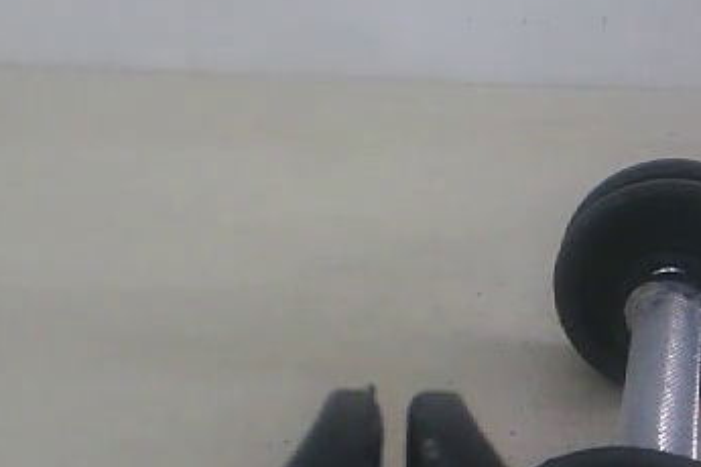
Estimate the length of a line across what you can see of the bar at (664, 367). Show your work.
Real size ≈ 2.5 cm
Edge pixels: (626, 366), (699, 369)
Size in the image = √((699 − 626)² + (369 − 366)²) = 73 px
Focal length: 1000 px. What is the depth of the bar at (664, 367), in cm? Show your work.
Depth = focal length × real size ÷ size in the image = 1000 × 2.5 ÷ 73 = 34.2 cm
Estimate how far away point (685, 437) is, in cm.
31.0
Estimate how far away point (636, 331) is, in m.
0.361
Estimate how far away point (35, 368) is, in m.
0.411
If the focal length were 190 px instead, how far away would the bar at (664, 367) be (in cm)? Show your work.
Depth = focal length × real size ÷ size in the image = 190 × 2.5 ÷ 73 = 6.5 cm
